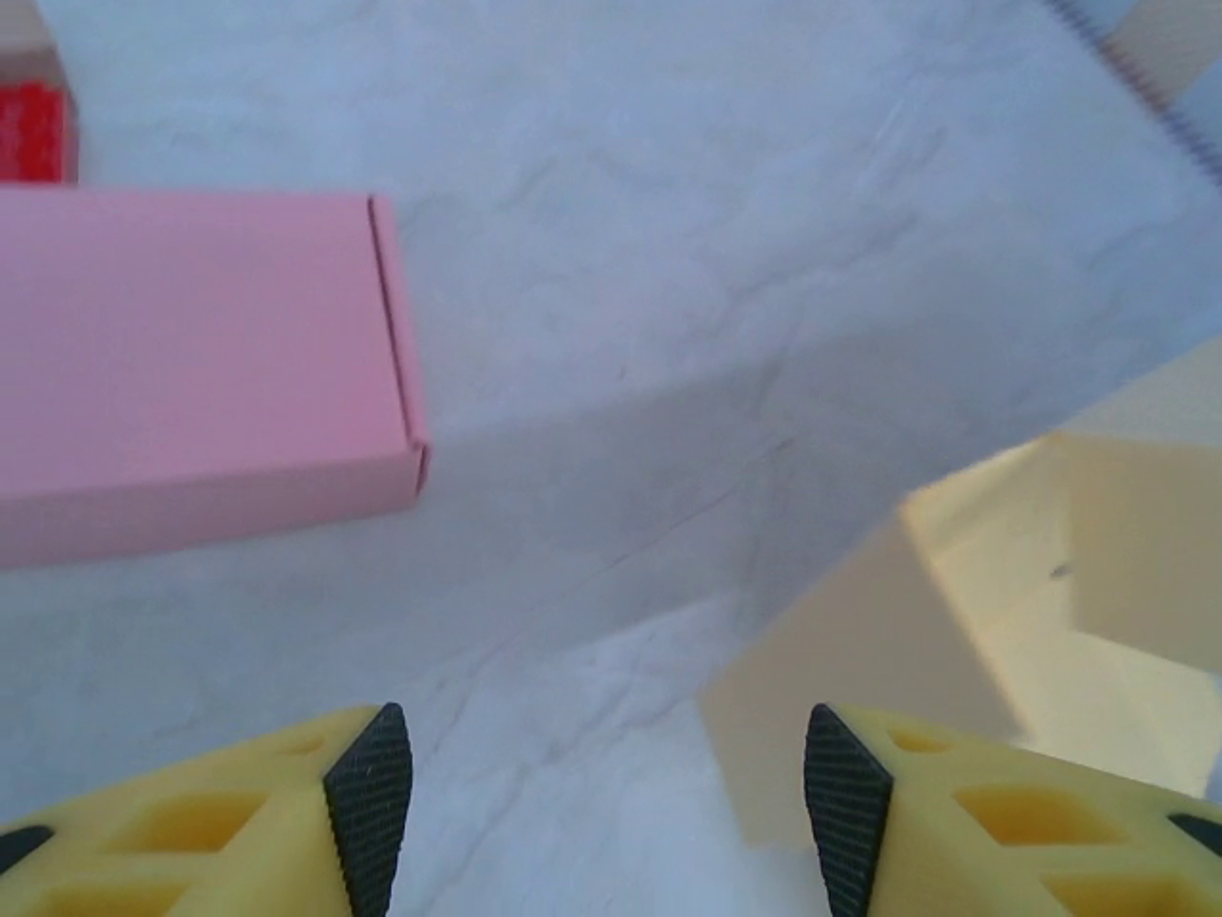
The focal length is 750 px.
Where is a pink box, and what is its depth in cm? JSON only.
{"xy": [210, 381], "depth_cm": 21.3}
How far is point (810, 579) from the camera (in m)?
0.289
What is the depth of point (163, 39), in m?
0.332
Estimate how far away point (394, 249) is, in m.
0.252
